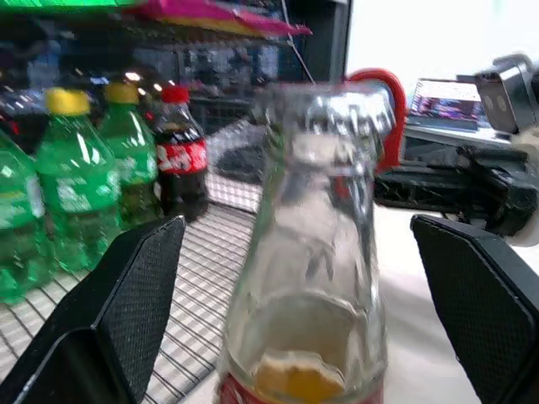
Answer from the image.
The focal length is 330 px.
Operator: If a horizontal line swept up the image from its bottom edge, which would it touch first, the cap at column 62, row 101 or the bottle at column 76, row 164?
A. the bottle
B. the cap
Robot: A.
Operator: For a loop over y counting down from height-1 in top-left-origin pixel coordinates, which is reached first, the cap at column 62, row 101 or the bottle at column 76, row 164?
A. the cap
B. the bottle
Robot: B.
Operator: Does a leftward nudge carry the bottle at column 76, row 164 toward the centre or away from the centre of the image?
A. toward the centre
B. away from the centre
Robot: B.
